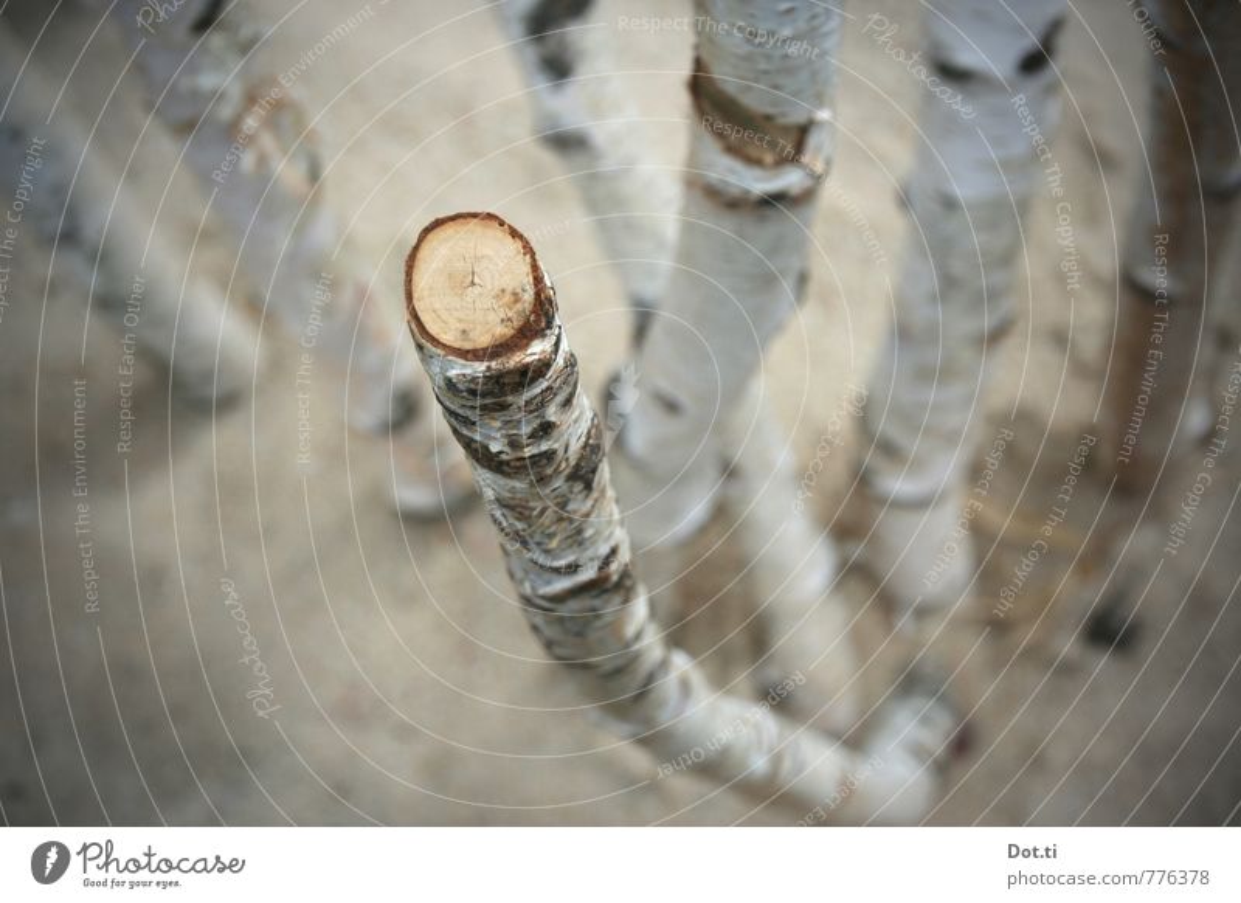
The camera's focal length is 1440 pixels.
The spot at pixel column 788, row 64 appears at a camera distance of 61.0 cm.
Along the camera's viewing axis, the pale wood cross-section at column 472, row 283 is 42.6 cm out.
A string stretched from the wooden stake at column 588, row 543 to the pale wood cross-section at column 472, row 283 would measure 13.3 cm.
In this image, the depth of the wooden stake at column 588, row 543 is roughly 52.4 cm.
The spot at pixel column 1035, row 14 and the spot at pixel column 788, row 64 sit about 13.3 cm from each other.
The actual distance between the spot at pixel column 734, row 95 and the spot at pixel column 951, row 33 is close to 12.6 cm.
